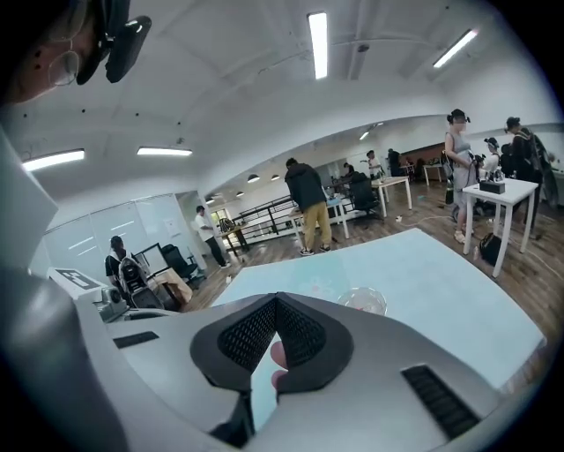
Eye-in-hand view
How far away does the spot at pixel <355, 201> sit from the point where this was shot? 2.553 meters from the camera.
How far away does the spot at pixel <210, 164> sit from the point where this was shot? 3.436 meters from the camera.
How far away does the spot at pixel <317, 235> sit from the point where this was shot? 2.884 meters from the camera.
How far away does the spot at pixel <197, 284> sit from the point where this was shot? 2.496 meters from the camera.
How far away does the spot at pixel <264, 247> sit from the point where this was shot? 3.374 meters from the camera.
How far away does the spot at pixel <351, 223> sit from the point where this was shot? 2.763 meters from the camera.
